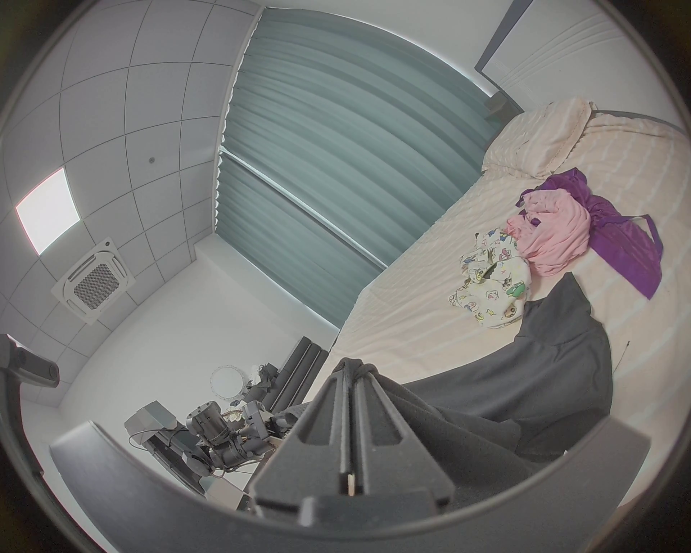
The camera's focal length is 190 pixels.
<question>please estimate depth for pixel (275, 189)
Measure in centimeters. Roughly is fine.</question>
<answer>approximately 195 centimeters</answer>
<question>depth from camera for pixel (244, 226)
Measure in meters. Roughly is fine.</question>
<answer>approximately 2.52 meters</answer>
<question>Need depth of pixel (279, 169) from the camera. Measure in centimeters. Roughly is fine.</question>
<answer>approximately 178 centimeters</answer>
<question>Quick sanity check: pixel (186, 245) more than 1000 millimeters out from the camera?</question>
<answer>yes</answer>
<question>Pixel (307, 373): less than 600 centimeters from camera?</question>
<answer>yes</answer>
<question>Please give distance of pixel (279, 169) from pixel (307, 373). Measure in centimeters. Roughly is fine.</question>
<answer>approximately 264 centimeters</answer>
